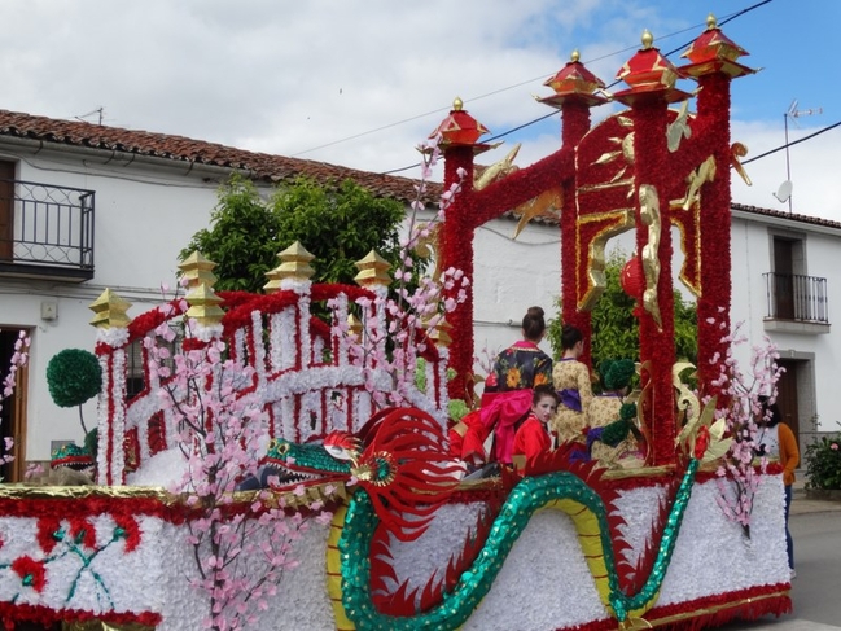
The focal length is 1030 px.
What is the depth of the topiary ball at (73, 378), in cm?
450.0
